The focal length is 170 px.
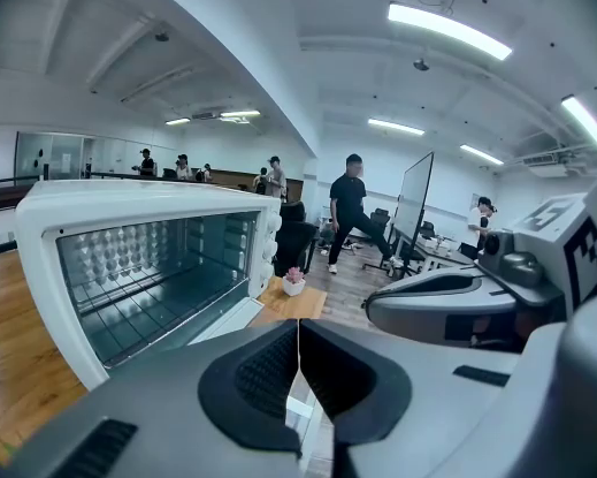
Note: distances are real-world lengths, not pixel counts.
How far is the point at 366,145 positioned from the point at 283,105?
2.79m

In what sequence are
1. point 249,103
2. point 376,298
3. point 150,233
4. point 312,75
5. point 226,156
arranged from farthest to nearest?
point 226,156 > point 249,103 > point 312,75 > point 150,233 > point 376,298

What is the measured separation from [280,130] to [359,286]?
4402 millimetres

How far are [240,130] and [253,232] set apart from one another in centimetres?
543.7

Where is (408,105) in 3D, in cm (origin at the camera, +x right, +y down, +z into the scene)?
(233.2, -280.1, 275.0)

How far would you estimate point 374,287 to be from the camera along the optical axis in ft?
7.50

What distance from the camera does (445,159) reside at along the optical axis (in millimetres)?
3534

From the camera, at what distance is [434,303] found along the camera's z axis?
0.293 ft

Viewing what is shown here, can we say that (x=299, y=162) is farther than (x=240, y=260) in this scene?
Yes

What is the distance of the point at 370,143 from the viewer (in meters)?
3.92

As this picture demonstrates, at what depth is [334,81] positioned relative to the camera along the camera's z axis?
8.667 ft

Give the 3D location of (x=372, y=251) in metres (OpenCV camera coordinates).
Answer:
(1.791, 0.311, 4.046)

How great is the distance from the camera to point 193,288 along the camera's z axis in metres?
0.38

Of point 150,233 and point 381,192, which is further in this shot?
point 381,192

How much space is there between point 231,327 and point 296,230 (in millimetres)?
730

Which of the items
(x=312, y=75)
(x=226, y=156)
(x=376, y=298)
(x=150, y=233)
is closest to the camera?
(x=376, y=298)

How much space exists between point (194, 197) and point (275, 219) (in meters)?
0.22

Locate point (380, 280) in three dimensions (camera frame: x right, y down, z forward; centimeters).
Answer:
(127.5, 65.1, 254.2)

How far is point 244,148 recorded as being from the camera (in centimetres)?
461.7

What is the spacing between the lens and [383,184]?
13.216 feet

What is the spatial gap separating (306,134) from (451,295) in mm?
3731

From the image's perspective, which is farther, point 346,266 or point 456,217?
point 456,217

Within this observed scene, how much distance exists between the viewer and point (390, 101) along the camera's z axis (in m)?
2.83
